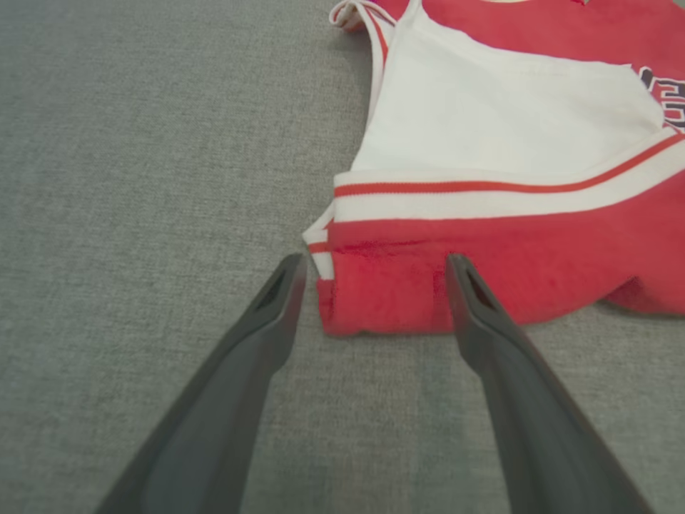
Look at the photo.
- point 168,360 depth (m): 0.11
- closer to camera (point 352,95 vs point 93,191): point 93,191
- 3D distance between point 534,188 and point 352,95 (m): 0.09
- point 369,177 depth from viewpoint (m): 0.12
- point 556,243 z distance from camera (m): 0.12
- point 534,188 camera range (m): 0.12
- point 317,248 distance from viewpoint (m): 0.12
